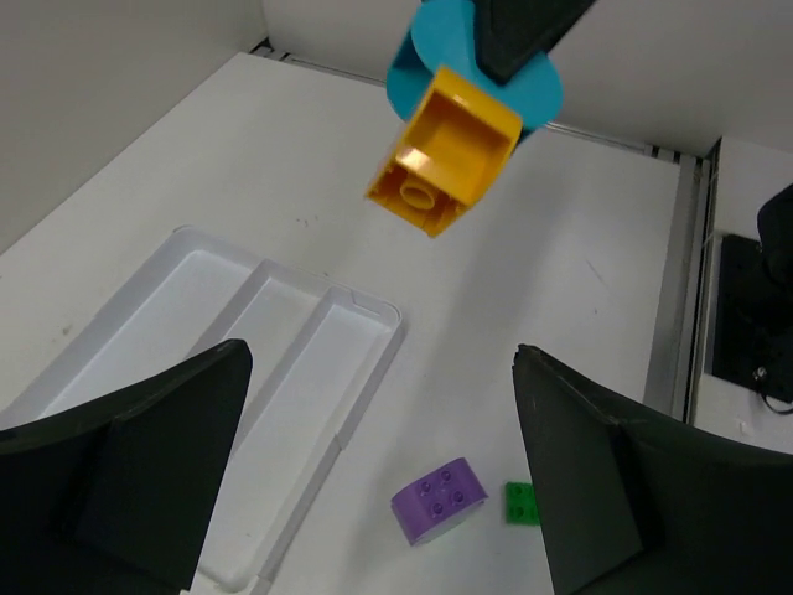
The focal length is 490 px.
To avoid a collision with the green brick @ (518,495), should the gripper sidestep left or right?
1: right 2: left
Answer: 2: left
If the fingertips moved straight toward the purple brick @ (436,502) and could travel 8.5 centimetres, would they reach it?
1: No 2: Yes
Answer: 1: No
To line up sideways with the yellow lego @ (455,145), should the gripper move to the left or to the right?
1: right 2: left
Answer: 1: right
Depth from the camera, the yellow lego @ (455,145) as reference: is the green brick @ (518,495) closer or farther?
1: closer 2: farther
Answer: 2: farther
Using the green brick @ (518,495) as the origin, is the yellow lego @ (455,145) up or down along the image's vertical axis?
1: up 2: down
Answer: 1: up
